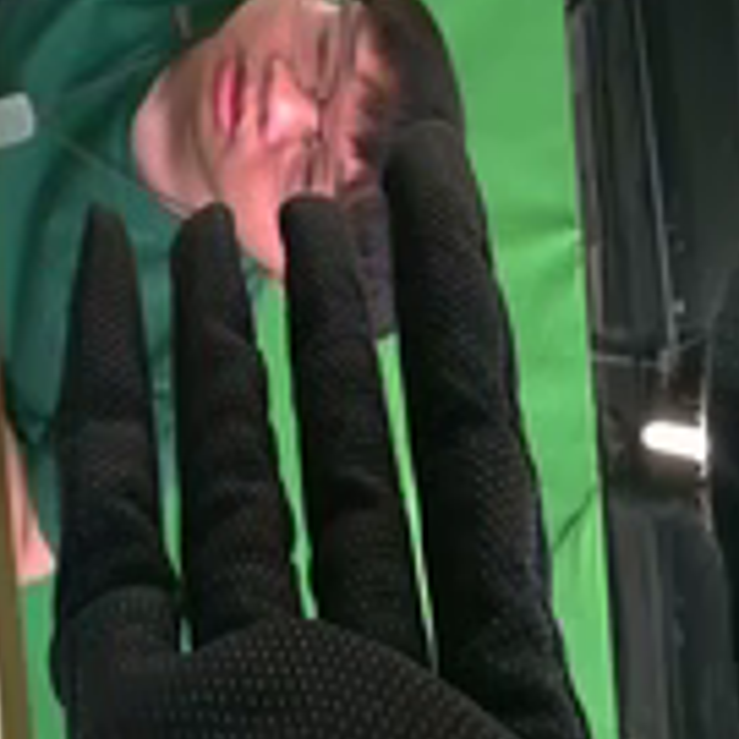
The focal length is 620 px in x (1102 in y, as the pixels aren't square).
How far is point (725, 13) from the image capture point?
2.223 meters

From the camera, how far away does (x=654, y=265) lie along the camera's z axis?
2.637m

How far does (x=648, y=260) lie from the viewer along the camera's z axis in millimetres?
2664

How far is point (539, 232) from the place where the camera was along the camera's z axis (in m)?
1.519

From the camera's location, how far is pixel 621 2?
259.2 centimetres

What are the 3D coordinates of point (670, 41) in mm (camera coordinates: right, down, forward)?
(1119, -694, 2420)

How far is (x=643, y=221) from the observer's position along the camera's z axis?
2655 mm

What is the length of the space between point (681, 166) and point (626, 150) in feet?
0.842

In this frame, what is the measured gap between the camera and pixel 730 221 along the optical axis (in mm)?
2313

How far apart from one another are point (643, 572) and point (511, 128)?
1.875 metres

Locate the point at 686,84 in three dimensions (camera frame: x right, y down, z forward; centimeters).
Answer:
(116.2, -59.3, 239.0)

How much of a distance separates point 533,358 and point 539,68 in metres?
0.399

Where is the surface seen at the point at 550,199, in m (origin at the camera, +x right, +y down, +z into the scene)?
(0.428, -0.230, 1.533)

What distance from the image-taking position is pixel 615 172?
2.752m

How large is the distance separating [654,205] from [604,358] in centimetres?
51.1

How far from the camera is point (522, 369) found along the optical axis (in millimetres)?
1516

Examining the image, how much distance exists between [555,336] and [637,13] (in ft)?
4.543

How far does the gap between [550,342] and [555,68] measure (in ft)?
1.247
